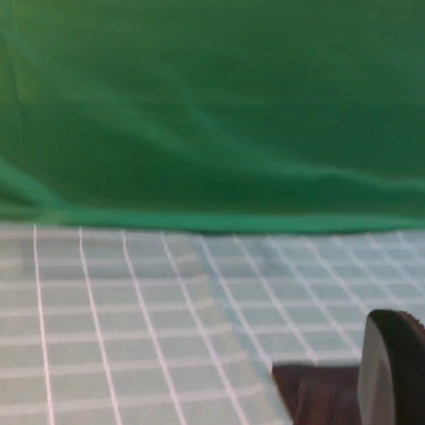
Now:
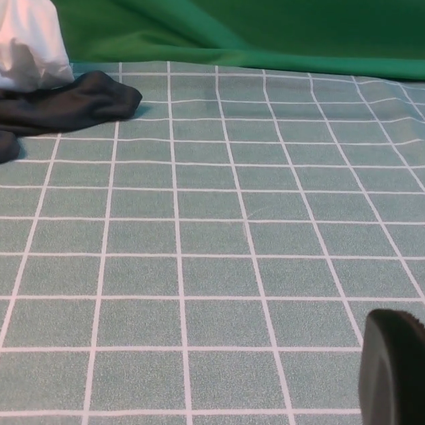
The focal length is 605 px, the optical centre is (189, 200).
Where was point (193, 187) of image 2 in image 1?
[1, 371]
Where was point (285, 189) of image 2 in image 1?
[91, 367]
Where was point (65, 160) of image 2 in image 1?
out of view
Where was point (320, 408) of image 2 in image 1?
out of view
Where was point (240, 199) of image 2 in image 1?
[47, 383]
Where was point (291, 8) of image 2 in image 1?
[105, 174]
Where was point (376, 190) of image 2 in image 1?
[174, 362]
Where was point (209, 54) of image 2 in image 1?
[28, 212]
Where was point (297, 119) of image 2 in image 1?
[109, 282]
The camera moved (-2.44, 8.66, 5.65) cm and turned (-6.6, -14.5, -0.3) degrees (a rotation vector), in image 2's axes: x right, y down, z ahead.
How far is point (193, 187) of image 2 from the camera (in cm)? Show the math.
Same point in image 1: (1, 371)
Lens distortion: small
Without the rotation = (1, 371) rotated by (6.6, 14.5, 0.3) degrees = (162, 291)
Parallax in y = 291 - 187 = 104 px
Pixels from centre = 291 - 200 = 91 px
Depth = (focal length * move down - pixels from centre * move ahead) / parallax = (605 * 8.66 - 91 * 5.65) / 104 = (5239.3 - 514.15) / 104 = 4725.15 / 104 = 45.4 cm
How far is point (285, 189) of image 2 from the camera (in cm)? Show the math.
Same point in image 1: (91, 367)
Lens distortion: small
Without the rotation = (91, 367) rotated by (6.6, 14.5, 0.3) degrees = (245, 292)
Parallax in y = 292 - 189 = 103 px
Pixels from centre = 292 - 200 = 92 px
Depth = (focal length * move down - pixels from centre * move ahead) / parallax = (605 * 8.66 - 92 * 5.65) / 103 = (5239.3 - 519.8) / 103 = 4719.5 / 103 = 45.8 cm
